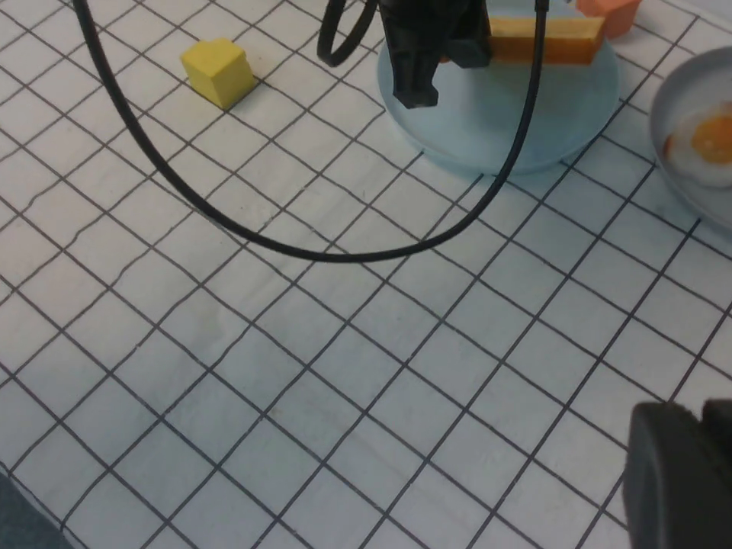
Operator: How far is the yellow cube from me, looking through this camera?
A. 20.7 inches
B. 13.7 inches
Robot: A
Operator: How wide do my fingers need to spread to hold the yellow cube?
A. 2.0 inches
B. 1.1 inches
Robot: A
